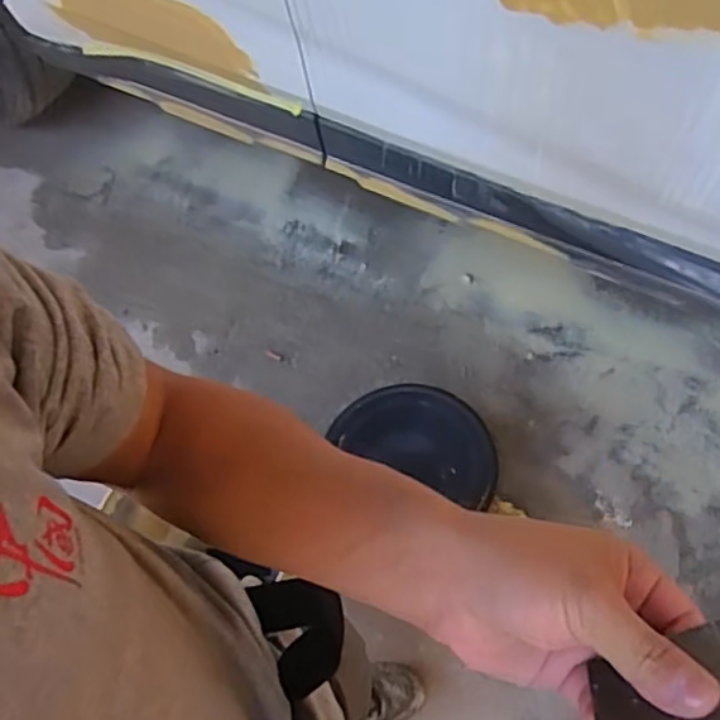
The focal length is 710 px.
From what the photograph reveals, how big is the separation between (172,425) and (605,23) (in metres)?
0.78

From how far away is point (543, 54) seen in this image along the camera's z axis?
3.145 ft

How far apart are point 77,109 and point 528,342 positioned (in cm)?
127.2

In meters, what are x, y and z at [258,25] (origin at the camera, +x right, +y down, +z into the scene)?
(-0.156, -0.546, 1.223)

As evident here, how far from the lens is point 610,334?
5.295 feet

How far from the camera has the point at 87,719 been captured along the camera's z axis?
264 mm

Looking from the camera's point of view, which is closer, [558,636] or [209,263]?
[558,636]

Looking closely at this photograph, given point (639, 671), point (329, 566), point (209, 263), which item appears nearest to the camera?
point (639, 671)

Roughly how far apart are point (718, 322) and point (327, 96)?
0.99 m

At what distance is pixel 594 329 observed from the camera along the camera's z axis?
5.340 feet

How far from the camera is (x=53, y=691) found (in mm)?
247

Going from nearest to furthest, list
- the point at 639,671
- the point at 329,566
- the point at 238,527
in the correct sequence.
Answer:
the point at 639,671 < the point at 329,566 < the point at 238,527

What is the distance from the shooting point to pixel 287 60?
125.1 centimetres

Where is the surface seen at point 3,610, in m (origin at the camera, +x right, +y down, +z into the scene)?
(-0.107, 0.078, 0.232)

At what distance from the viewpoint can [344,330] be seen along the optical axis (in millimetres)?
1676

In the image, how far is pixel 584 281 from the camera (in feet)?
5.43

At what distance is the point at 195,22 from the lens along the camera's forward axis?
1.27 m

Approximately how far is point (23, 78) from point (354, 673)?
1560mm

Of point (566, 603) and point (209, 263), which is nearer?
point (566, 603)

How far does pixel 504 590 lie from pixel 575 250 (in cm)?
110.9

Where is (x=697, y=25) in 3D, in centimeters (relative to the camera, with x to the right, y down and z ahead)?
(40.4, -39.5, 81.4)

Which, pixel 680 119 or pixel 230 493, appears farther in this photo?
pixel 680 119

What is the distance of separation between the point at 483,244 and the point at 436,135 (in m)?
0.53
